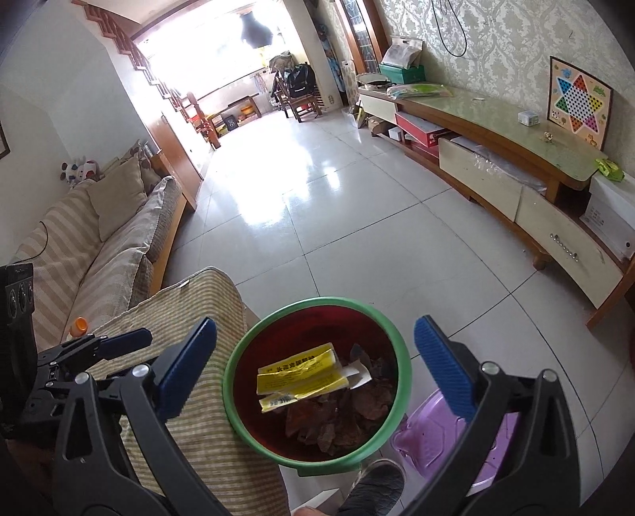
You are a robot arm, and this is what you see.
Which is the more faraway one, the surface at column 482, row 199 or the surface at column 303, row 207?
surface at column 303, row 207
the depth at the surface at column 332, row 50 in mm? No need to be exact.
2135
So how far away from us is the surface at column 448, row 272 in this picture in mm? No need to be exact.
765
